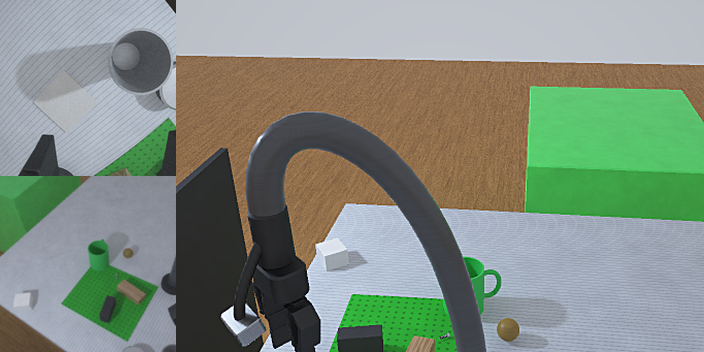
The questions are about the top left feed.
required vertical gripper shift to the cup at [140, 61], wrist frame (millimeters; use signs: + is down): -36
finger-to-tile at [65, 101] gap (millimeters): 229
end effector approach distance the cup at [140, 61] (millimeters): 206
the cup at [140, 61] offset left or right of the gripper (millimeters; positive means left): -70
